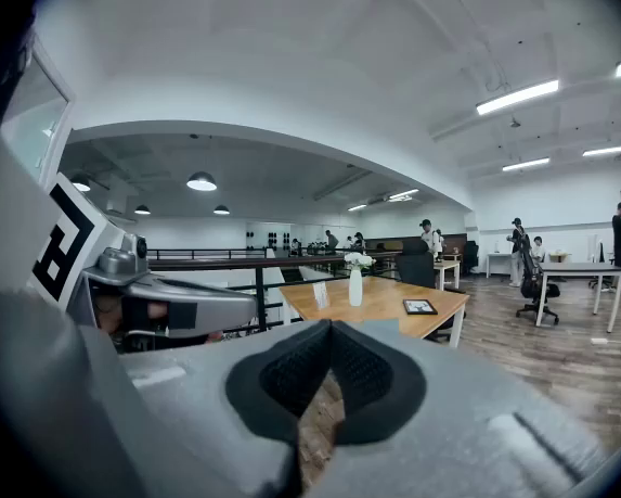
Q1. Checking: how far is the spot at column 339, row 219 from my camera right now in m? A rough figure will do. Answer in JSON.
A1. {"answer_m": 5.8}

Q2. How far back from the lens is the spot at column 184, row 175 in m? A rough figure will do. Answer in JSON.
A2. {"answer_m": 3.8}

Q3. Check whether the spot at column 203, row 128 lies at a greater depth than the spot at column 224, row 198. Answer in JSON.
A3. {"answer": false}

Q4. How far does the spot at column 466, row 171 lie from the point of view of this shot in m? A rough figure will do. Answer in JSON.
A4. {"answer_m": 3.4}

